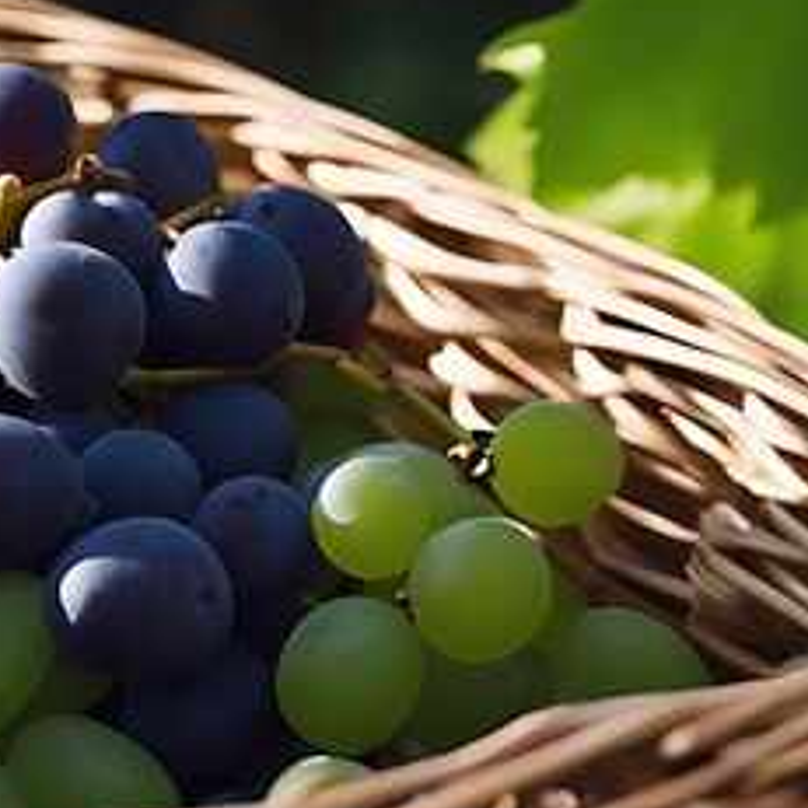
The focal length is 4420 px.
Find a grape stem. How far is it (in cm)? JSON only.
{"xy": [344, 365], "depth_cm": 57.6}
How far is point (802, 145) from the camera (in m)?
0.596
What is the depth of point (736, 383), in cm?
56.7
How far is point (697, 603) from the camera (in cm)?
56.5
